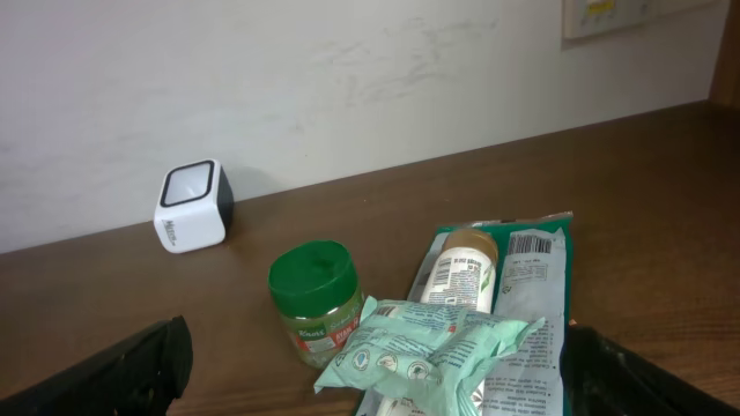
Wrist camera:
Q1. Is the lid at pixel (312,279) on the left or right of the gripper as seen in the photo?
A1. Left.

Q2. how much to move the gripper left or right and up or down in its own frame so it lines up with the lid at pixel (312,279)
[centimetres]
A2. 4.0 cm left, 8.8 cm down.

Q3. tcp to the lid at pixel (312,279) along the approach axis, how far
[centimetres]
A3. 15.2 cm.

